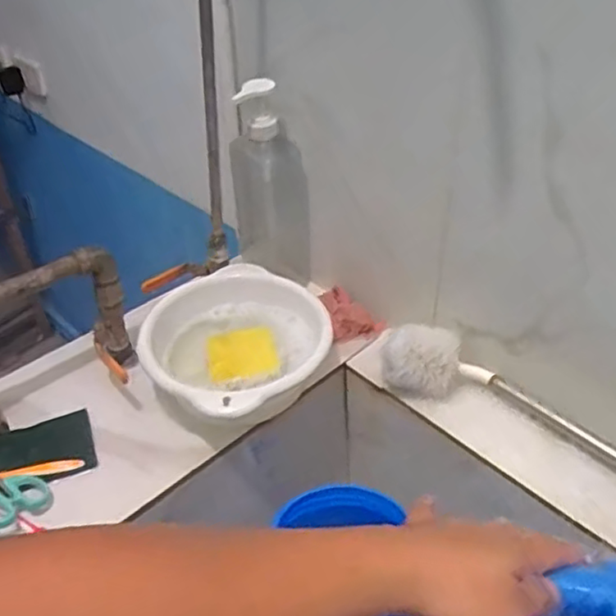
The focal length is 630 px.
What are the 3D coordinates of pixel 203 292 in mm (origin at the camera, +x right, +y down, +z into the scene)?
(-127, -19, 758)

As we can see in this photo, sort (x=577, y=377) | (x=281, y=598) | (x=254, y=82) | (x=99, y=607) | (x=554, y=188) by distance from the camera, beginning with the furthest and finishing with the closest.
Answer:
(x=254, y=82), (x=577, y=377), (x=554, y=188), (x=281, y=598), (x=99, y=607)

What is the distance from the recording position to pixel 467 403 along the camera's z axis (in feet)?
2.25

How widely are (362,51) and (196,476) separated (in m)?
0.48

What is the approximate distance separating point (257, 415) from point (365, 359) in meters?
0.15

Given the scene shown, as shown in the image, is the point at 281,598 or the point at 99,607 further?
the point at 281,598

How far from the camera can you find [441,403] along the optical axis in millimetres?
688

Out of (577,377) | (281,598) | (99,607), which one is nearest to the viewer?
(99,607)

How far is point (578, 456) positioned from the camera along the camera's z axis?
2.126 feet

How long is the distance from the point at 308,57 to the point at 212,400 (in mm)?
380

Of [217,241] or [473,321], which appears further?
[217,241]

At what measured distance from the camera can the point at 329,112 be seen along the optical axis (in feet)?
2.44

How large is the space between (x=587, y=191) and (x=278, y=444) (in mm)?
414

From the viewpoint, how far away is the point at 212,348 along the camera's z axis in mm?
710

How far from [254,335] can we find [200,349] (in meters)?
0.06

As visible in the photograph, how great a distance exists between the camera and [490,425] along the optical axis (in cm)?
67.1

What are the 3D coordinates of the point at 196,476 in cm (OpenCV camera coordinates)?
(-11.3, 16.9, 64.2)

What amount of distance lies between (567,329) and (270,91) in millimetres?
407

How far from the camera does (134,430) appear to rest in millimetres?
676

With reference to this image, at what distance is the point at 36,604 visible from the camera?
262 millimetres

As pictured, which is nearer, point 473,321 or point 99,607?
point 99,607

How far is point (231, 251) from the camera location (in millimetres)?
964

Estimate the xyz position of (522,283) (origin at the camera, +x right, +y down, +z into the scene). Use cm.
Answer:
(21.0, -2.5, 62.1)
